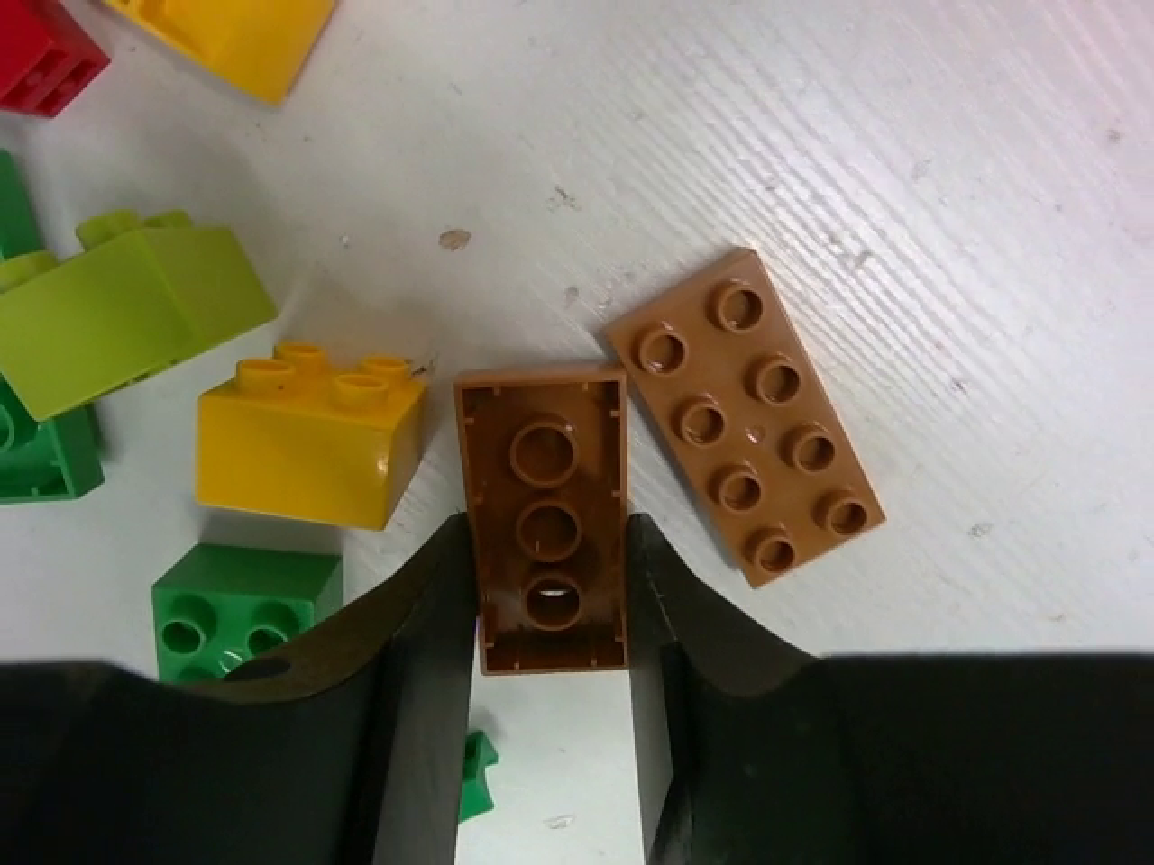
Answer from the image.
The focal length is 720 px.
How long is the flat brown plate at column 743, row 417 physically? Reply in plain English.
Roughly 6.3 cm at its longest.
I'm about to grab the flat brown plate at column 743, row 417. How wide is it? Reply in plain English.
Something like 3.3 cm.
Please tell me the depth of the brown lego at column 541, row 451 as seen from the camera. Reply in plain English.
I'd estimate 13.9 cm.
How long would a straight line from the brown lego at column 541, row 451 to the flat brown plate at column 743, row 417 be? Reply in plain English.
roughly 4.0 cm
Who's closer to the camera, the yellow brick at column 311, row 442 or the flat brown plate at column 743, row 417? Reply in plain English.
That would be the yellow brick.
